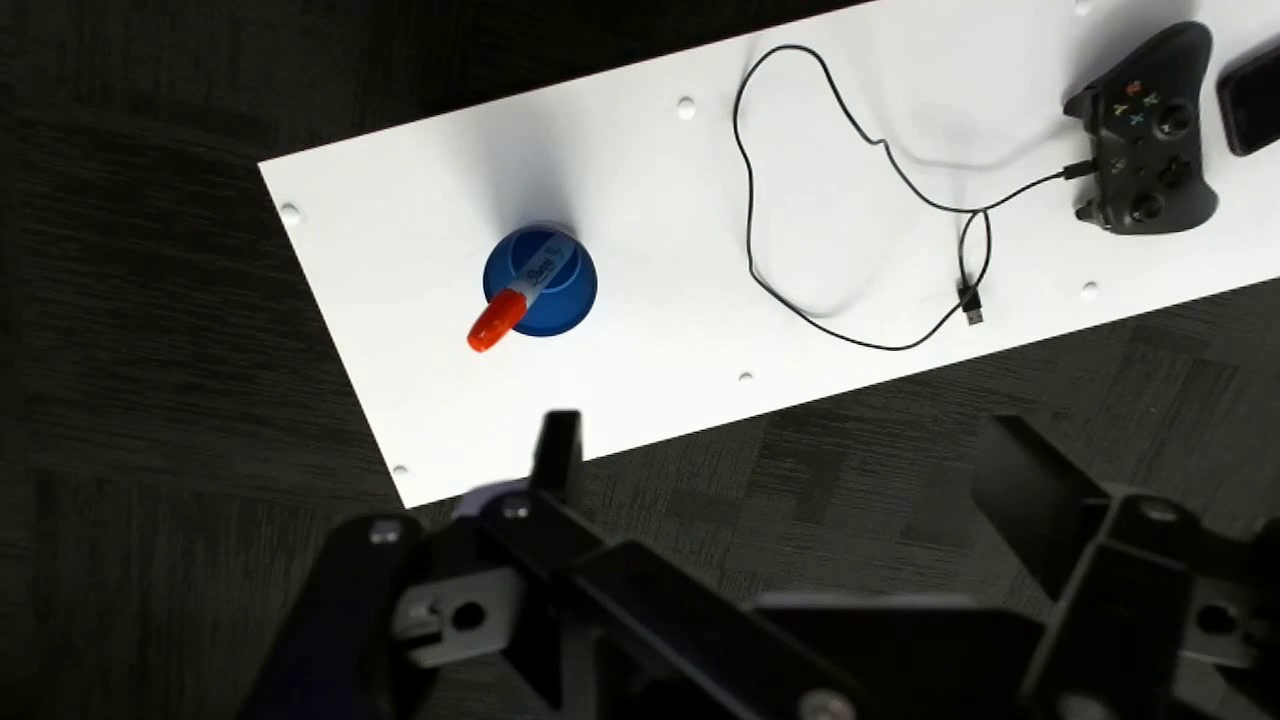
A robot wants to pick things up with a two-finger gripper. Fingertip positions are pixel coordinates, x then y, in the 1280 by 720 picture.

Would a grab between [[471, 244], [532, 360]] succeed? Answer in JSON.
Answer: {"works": true}

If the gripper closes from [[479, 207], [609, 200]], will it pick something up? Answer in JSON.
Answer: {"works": false, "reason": "slips"}

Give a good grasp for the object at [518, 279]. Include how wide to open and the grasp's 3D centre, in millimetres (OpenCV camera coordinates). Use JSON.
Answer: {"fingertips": [[474, 268], [606, 290]], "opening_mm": 90, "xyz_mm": [-70, -57, 499]}

